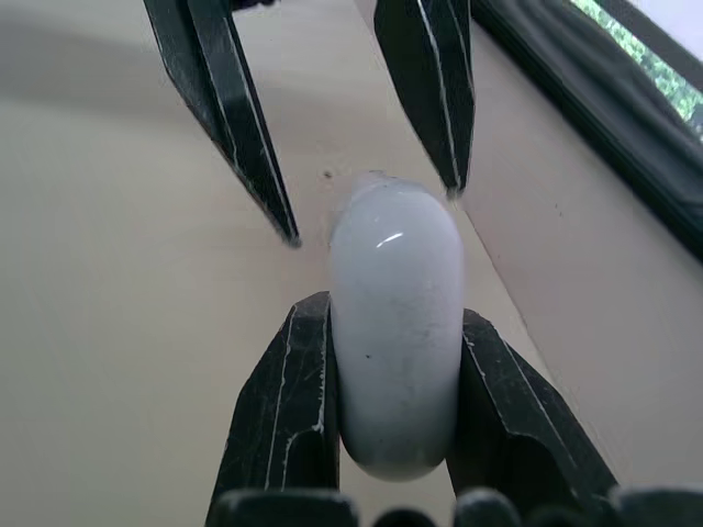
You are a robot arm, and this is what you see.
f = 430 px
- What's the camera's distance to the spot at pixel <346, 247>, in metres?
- around 0.067 m
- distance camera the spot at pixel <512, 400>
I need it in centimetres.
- around 6.1 cm
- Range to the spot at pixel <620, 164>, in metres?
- around 0.363 m
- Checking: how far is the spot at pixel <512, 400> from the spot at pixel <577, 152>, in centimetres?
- around 37.5 cm
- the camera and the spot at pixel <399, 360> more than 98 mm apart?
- no
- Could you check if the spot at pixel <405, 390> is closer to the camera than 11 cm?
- yes
